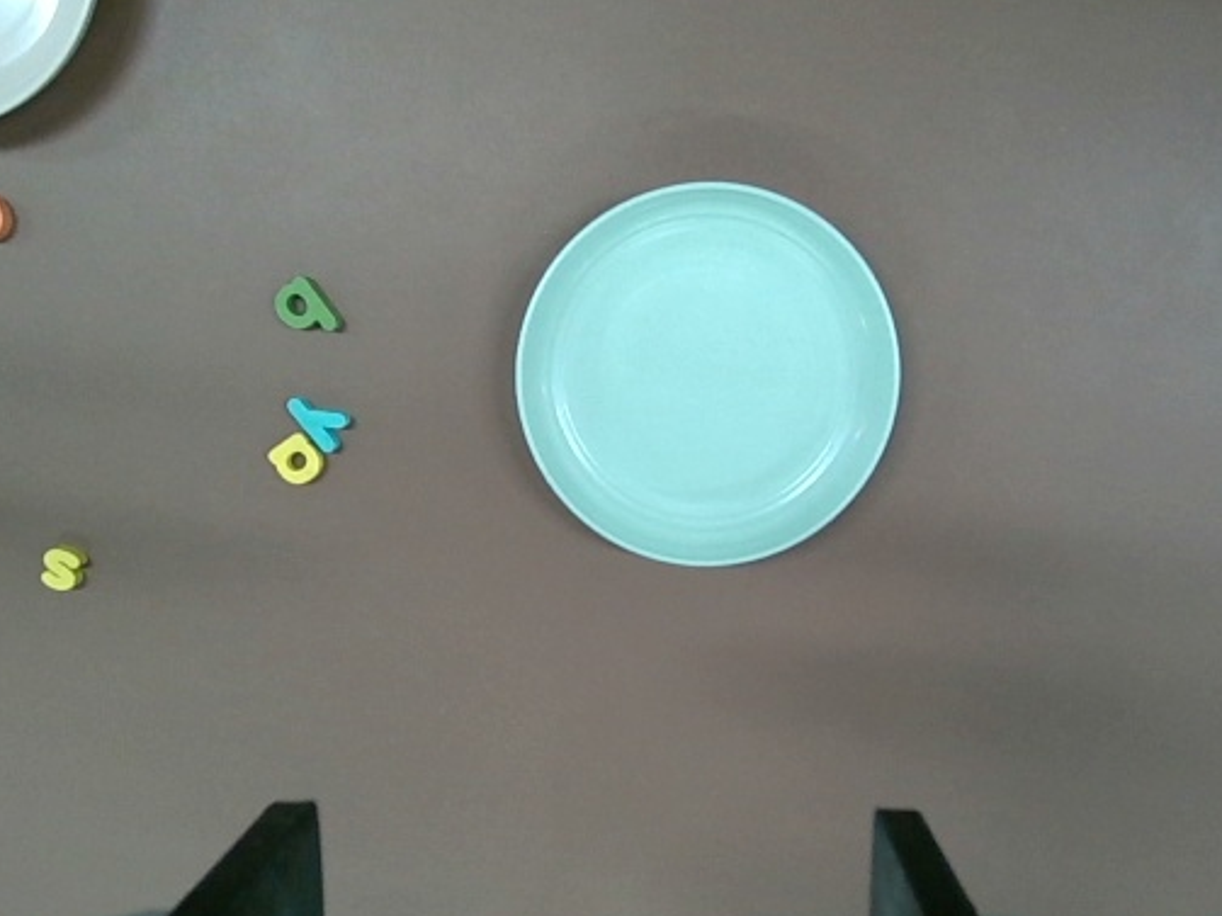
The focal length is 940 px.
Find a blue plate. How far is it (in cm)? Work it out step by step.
Location: (705, 360)
Endpoints: (708, 183), (708, 564)
Size in the image = 564 - 183 = 381 px
Real size: about 19.9 cm
Depth = focal length * real size / size in the image = 940 * 19.9 / 381 = 49.1 cm
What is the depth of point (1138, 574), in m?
0.534
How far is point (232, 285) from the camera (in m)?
0.502
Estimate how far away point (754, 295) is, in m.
0.497
